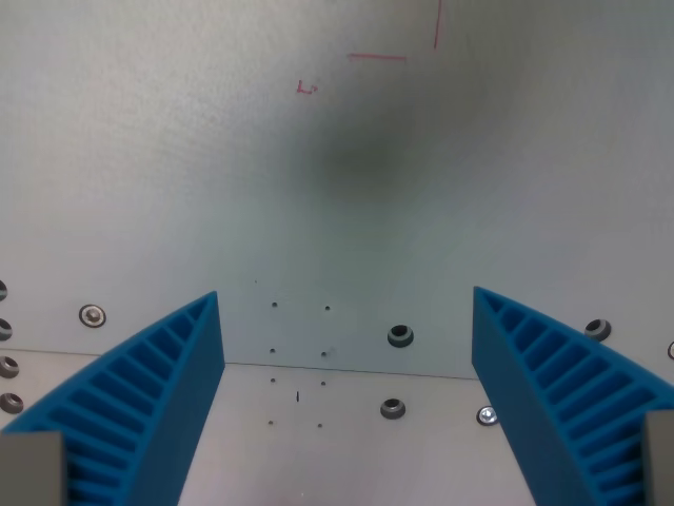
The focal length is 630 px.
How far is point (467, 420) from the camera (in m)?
0.372
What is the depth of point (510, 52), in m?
0.288
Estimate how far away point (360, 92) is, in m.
0.295
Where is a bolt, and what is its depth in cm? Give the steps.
Position in the image: (598, 329)
Edges: (585, 330), (611, 330)
Apparent span = 611 − 585 = 26 px
True span ≈ 1.4 cm
Distance from the camera = focal length × true span ÷ apparent span = 630 × 1.4 ÷ 26 = 33.9 cm
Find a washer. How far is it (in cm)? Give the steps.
Position in the image: (93, 314)
Edges: (79, 316), (105, 316)
Apparent span = 105 − 79 = 26 px
True span ≈ 1.4 cm
Distance from the camera = focal length × true span ÷ apparent span = 630 × 1.4 ÷ 26 = 33.9 cm
